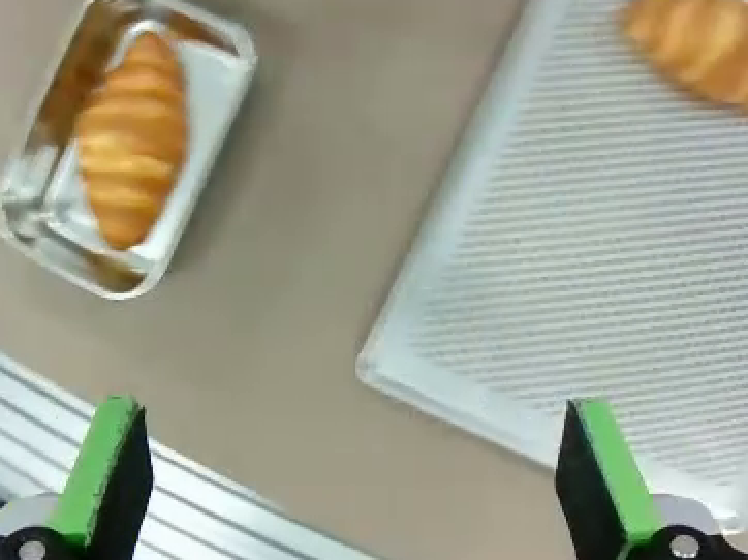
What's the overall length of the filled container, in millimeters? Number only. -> 191
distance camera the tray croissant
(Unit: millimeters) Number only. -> 432
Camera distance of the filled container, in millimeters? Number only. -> 468
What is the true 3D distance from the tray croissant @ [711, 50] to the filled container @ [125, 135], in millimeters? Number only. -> 382
